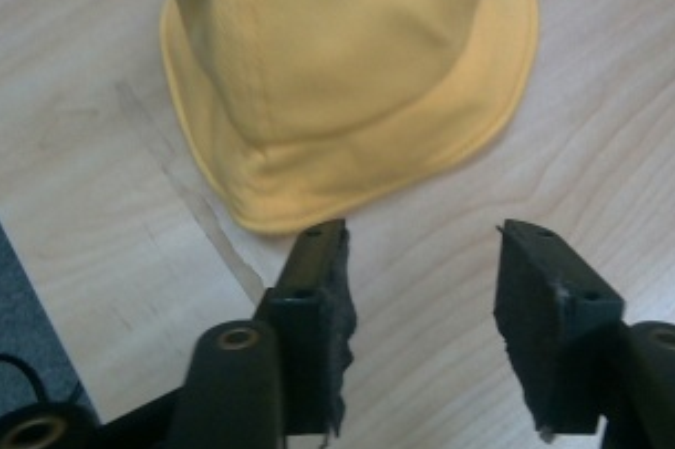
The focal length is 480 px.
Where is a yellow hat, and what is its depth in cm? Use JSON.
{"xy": [346, 82], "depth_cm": 16.4}
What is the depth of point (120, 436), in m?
0.06
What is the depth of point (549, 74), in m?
0.23
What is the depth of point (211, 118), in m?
0.21
